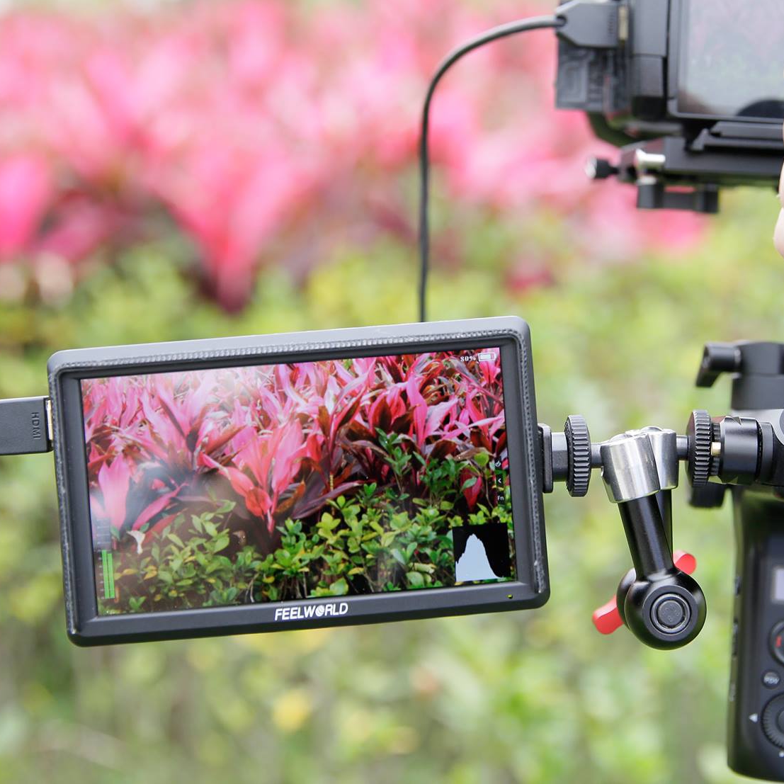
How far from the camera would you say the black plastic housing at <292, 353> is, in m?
0.388 m from the camera.
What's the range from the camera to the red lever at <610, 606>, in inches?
About 16.9 in.
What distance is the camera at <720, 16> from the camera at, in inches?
18.9 in, roughly.
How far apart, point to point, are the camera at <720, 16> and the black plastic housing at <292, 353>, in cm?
I get 21.0 cm.
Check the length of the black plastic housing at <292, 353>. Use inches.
Probably 5.7 in.
